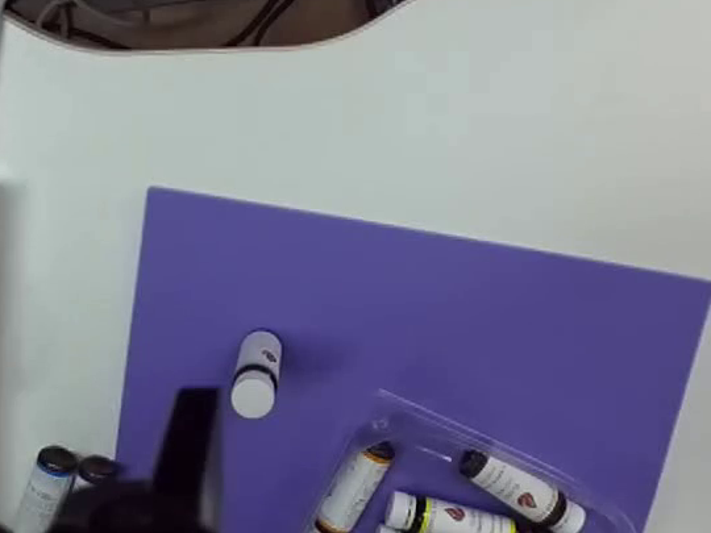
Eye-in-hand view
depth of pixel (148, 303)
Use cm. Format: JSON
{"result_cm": 54.8}

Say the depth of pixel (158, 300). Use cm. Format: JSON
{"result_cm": 54.8}

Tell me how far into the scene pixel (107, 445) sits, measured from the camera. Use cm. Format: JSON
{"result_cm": 57.1}

